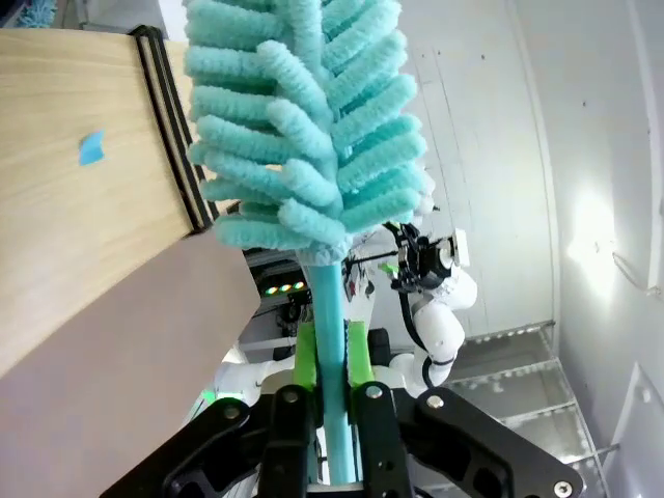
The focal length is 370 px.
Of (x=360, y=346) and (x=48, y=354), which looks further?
(x=48, y=354)

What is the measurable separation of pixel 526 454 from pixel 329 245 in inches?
3.10

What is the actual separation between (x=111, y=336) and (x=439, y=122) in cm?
345.3

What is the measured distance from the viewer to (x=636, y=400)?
7.528 feet

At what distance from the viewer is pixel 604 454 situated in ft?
8.639

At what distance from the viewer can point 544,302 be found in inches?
148.66

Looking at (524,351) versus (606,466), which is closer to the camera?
(606,466)

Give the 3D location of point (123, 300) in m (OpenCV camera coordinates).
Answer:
(-0.388, 0.065, 0.597)

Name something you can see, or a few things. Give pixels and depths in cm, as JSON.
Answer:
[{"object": "duster", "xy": [300, 126], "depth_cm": 9.0}]

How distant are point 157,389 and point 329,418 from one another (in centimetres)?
65.1

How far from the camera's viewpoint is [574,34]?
7.440 feet

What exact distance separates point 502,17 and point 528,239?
231.1 cm

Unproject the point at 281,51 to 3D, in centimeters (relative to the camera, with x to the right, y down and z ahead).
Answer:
(-1.5, -5.4, 8.4)

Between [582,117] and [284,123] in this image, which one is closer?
[284,123]

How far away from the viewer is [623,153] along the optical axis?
2.170 metres

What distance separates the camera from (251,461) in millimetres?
97

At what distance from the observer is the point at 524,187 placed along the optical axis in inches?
134.96

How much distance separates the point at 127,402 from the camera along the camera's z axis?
1.832ft
